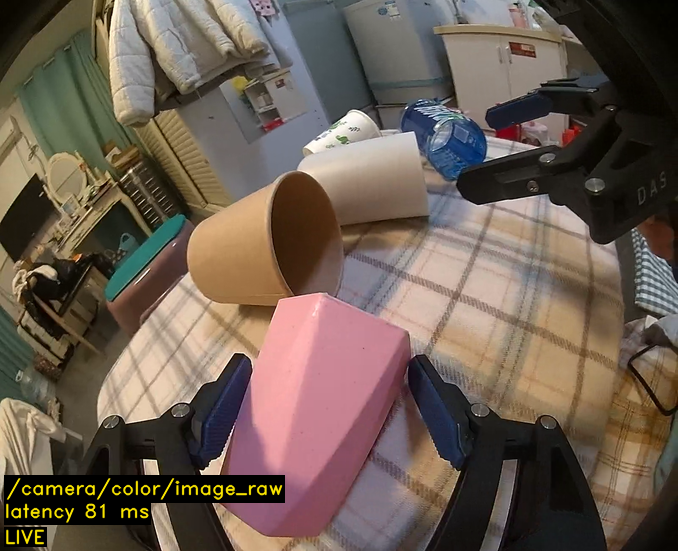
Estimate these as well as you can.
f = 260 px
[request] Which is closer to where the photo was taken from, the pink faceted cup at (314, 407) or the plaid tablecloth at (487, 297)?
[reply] the pink faceted cup
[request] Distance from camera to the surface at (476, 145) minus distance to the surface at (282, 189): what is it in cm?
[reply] 3.2 cm
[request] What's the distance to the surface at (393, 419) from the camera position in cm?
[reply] 11.6 cm
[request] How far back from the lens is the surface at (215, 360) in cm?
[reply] 18.1 cm
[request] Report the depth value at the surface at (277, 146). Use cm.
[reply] 111.1 cm
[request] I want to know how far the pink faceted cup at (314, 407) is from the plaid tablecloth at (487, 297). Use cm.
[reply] 12.3 cm
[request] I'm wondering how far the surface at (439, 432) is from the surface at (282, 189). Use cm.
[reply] 15.9 cm
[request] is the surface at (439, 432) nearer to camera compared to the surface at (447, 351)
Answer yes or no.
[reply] yes
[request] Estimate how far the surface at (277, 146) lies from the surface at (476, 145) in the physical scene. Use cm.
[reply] 114.3 cm
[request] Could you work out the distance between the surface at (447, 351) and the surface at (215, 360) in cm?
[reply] 16.1 cm
